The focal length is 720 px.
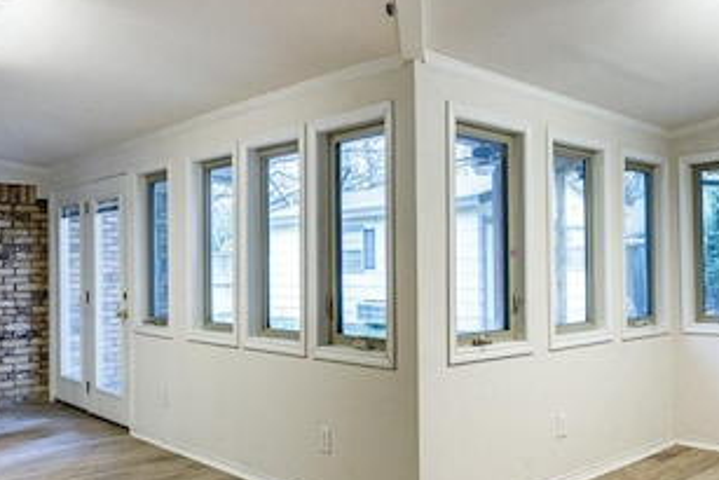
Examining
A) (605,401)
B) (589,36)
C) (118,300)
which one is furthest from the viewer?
(118,300)

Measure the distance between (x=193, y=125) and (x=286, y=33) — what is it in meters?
1.79

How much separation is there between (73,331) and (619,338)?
4.97 metres

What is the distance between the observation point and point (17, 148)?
662cm

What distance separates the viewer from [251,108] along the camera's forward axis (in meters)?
4.45

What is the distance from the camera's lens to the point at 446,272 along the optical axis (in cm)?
337

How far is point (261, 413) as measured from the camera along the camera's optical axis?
4258 millimetres

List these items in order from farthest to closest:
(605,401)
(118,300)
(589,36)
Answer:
1. (118,300)
2. (605,401)
3. (589,36)

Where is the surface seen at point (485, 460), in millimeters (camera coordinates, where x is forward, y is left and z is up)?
(3486, -635, -1097)

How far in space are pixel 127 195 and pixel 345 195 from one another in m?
2.59

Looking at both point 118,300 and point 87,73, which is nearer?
point 87,73

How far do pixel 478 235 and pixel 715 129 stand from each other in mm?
2085

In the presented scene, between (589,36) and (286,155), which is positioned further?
(286,155)

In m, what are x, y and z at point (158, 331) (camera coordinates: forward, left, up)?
(5.39, 1.39, -0.66)

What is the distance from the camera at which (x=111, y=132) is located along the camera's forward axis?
5.64 meters

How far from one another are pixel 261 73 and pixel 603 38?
5.76 feet

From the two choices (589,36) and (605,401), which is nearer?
(589,36)

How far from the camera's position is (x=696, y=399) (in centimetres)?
462

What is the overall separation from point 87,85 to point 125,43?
2.88 ft

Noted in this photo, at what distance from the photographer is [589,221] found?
14.3ft

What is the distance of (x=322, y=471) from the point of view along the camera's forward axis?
12.4ft

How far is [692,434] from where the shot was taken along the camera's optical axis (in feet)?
15.2

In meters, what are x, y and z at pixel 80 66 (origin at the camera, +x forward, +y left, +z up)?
(4.21, 1.44, 0.91)
